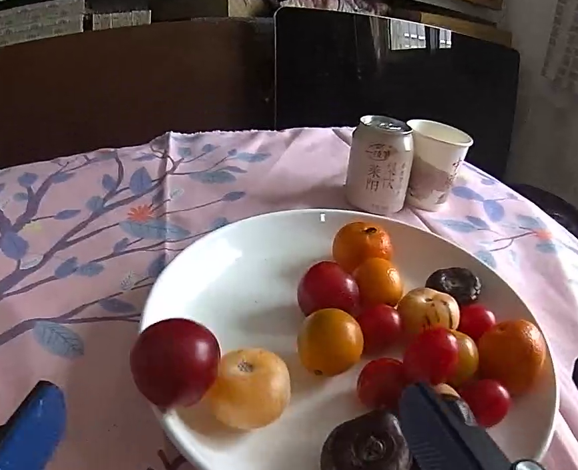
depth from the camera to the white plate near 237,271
Approximately 0.286 metres.
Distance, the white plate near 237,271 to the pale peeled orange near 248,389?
Approximately 0.119 metres.
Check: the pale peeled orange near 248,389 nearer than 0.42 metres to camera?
Yes.
